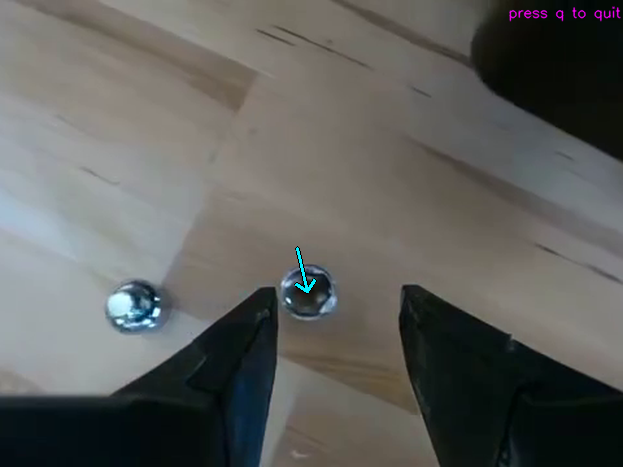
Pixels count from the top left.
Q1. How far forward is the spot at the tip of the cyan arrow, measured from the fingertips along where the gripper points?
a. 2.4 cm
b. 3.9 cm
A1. a

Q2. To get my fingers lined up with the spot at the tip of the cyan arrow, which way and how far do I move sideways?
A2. left 1.0 cm

